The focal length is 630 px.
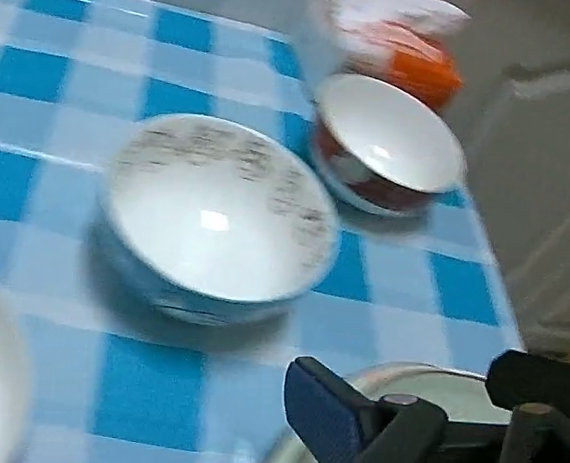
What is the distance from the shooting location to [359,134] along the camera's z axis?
0.470 m

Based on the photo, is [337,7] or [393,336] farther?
[337,7]

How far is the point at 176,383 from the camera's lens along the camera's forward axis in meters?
0.303

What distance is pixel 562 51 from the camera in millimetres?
619

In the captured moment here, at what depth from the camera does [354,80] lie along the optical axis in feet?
1.493

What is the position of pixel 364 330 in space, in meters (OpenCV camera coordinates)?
(0.050, 0.060, 0.376)

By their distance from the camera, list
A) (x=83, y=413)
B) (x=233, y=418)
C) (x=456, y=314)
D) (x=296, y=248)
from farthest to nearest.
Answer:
1. (x=456, y=314)
2. (x=296, y=248)
3. (x=233, y=418)
4. (x=83, y=413)

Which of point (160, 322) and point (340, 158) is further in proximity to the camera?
point (340, 158)

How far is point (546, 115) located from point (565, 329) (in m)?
0.582

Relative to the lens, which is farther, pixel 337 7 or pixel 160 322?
pixel 337 7

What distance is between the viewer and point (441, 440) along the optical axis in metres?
0.096

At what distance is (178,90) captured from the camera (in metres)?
0.455

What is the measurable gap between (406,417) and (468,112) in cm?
62.9

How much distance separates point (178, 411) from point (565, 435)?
23.1 centimetres

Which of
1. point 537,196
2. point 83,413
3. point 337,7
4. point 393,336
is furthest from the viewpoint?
point 537,196

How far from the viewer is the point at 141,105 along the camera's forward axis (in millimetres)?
427

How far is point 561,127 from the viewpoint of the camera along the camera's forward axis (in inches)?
27.77

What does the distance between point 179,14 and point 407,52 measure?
0.204 metres

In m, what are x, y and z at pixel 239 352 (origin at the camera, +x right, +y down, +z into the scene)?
(-0.023, 0.065, 0.330)

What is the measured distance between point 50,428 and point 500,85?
1.900 feet

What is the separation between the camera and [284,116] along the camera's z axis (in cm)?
48.6

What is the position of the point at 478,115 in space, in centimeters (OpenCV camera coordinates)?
(22.5, -12.8, 68.2)

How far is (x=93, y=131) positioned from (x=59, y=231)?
0.293 feet
